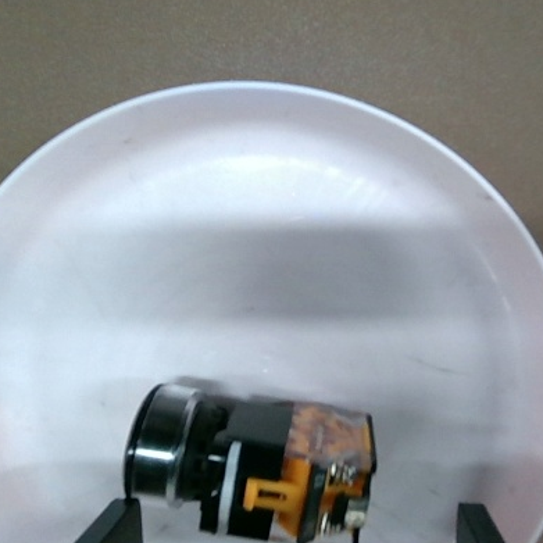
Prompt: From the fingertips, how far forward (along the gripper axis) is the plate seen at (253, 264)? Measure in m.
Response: 0.007 m.

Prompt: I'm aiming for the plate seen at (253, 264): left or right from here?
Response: Left.

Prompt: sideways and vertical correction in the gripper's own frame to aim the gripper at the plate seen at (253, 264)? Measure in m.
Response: Left by 0.015 m and up by 0.076 m.

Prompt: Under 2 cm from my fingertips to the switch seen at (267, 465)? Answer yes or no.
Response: No.

